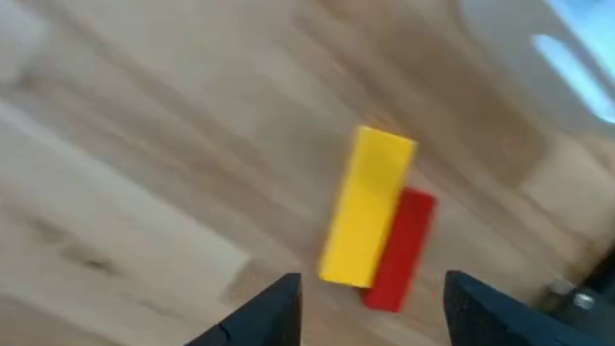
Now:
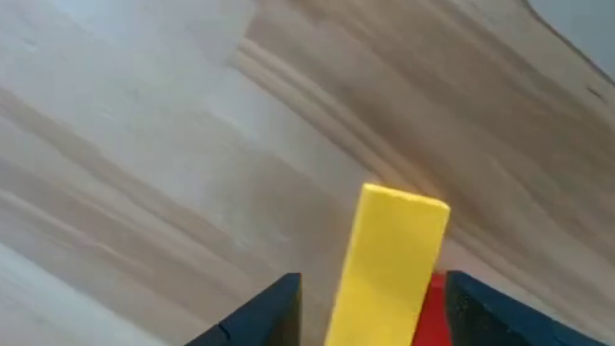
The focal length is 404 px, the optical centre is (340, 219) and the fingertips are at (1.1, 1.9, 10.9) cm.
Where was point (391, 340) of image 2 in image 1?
[374, 224]
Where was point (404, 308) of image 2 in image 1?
[383, 204]
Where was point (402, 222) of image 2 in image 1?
[383, 150]
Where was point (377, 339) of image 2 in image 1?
[366, 223]
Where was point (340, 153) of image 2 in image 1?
[345, 105]
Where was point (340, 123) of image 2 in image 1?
[347, 87]
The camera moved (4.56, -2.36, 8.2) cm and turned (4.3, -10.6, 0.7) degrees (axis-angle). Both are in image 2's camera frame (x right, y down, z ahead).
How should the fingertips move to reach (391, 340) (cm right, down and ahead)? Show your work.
Same point in image 1: (374, 224)
Lens distortion: small
Without the rotation = (374, 224) rotated by (-4.3, 10.6, -0.7) degrees = (452, 254)
Parallax in y = 254 - 340 = -86 px
Pixels from centre = 254 - 219 = 35 px
Depth = (focal length * move down - pixels from centre * move ahead) / parallax = (404 * (-2.36) - 35 * 8.2) / (-86) = (-953.44 - 287) / (-86) = -1240.44 / (-86) = 14.4 cm
Right of the camera = (x - centre x) * depth / focal length = (391 - 340) * 14.4 / 404 = 1.8 cm
Down from the camera = (y - centre y) * depth / focal length = (340 - 219) * 14.4 / 404 = 4.3 cm
Offset = (right, down, depth) - fingertips = (1.8, 4.3, 14.4) - (1.1, 1.9, 10.9) = (0.7, 2.4, 3.5) cm
Would the fingertips close on that exact spot? no
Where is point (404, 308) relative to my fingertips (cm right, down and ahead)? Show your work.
Same point in image 1: (383, 204)
Lens distortion: small
Without the rotation = (383, 204) rotated by (-4.3, 10.6, -0.7) degrees = (461, 233)
Parallax in y = 233 - 308 = -75 px
Pixels from centre = 233 - 219 = 14 px
Depth = (focal length * move down - pixels from centre * move ahead) / parallax = (404 * (-2.36) - 14 * 8.2) / (-75) = (-953.44 - 114.8) / (-75) = -1068.24 / (-75) = 14.2 cm
Right of the camera = (x - centre x) * depth / focal length = (404 - 340) * 14.2 / 404 = 2.2 cm
Down from the camera = (y - centre y) * depth / focal length = (308 - 219) * 14.2 / 404 = 3.1 cm
Offset = (right, down, depth) - fingertips = (2.2, 3.1, 14.2) - (1.1, 1.9, 10.9) = (1.1, 1.2, 3.3) cm
Would the fingertips close on that exact spot? no
